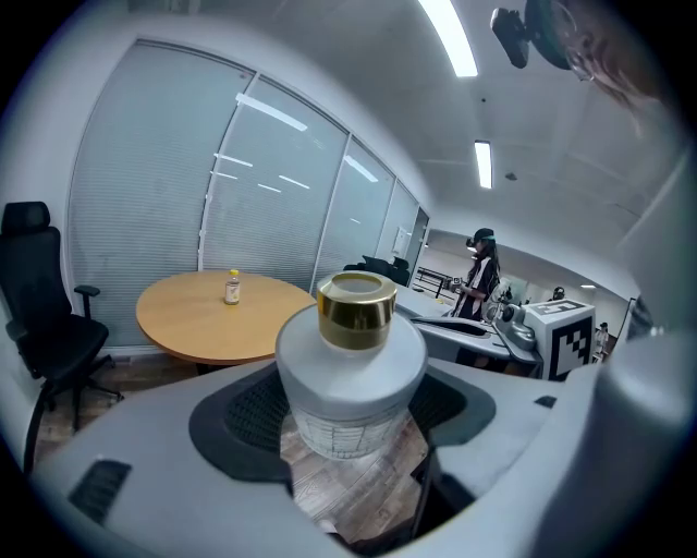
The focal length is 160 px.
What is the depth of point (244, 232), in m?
1.170
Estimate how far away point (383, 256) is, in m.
2.740
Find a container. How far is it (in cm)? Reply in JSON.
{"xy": [351, 376], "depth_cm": 5.3}
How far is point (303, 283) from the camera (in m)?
1.768
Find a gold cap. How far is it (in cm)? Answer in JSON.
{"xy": [356, 308], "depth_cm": 4.8}
